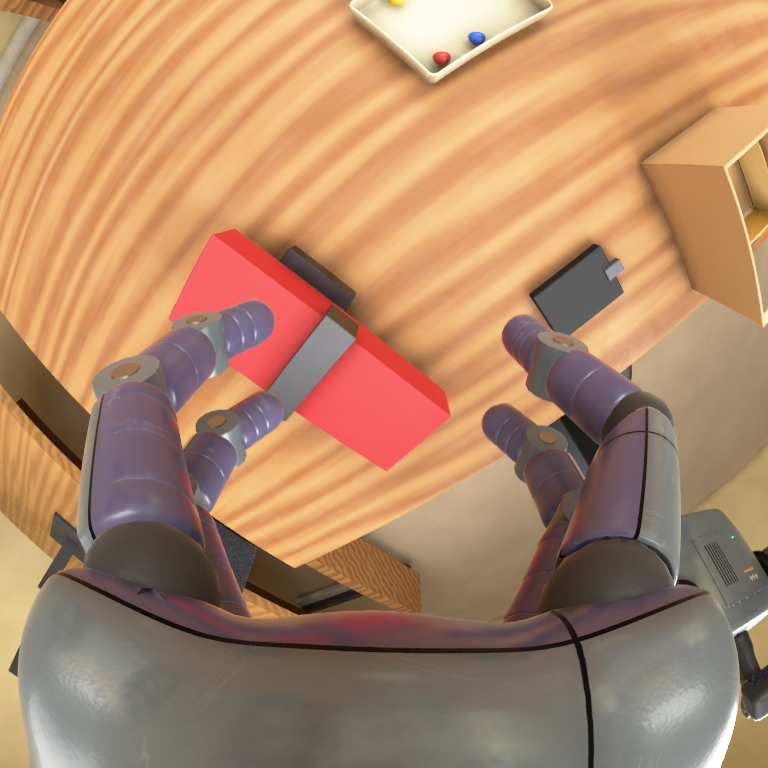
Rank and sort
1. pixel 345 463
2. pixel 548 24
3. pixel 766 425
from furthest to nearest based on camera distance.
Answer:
1. pixel 766 425
2. pixel 345 463
3. pixel 548 24

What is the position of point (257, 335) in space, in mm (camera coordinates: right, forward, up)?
(-49, 132, 19)

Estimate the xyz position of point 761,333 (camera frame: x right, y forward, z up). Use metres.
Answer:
(2.314, 1.302, 0.310)

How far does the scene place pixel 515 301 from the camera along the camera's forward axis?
17.31 inches

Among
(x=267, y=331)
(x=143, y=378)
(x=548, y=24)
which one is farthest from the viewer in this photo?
(x=548, y=24)

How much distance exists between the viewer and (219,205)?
1.257ft

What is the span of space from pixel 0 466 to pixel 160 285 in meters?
1.566

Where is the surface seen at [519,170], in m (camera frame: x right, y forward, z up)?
(0.163, 0.356, 0.256)

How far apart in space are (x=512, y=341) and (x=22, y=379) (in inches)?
116.34

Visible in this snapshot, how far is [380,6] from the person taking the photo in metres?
0.252

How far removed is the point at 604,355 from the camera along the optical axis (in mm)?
472

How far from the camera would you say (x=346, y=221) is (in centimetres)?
39.7

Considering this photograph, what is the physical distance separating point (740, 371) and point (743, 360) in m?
0.077

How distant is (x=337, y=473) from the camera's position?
0.593 m

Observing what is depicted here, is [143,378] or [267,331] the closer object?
[143,378]

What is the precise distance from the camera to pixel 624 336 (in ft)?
1.492

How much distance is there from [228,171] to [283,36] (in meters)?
0.191

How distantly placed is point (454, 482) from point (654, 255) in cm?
49.1

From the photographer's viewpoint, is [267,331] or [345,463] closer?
[267,331]

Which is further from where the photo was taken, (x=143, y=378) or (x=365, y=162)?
(x=365, y=162)

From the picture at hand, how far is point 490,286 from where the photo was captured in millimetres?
432

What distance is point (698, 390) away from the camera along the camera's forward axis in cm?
151.1

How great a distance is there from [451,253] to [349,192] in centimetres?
14.4
